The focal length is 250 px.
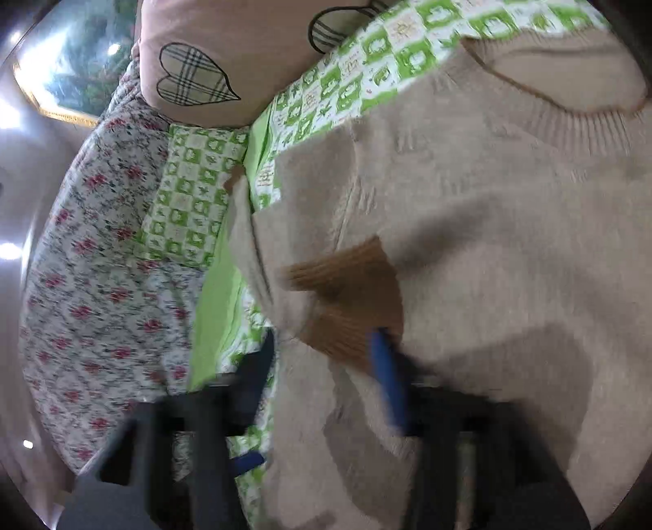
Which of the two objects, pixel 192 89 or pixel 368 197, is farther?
pixel 192 89

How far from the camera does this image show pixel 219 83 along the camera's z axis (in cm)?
34.4

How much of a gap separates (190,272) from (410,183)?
592 mm

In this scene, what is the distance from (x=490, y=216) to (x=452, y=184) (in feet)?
0.104

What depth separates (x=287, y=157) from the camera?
215 mm

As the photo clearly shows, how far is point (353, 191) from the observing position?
0.192 m

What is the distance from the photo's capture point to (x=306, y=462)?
167 millimetres

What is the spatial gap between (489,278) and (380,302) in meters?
0.068

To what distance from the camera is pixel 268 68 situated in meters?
0.303

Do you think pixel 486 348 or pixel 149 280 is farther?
pixel 149 280

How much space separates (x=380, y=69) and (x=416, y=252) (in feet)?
0.635

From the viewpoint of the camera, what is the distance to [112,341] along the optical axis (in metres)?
0.428

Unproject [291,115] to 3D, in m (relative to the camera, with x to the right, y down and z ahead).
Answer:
(-0.048, -0.237, 0.330)

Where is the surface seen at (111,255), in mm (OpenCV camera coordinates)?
(-489, -36, 431)

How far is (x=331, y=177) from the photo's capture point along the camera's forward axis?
21.0 cm

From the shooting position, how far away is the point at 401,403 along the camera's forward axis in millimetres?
74

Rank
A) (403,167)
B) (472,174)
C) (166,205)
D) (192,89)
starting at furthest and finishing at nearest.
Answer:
(166,205), (192,89), (403,167), (472,174)

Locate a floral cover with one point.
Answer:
(94,265)
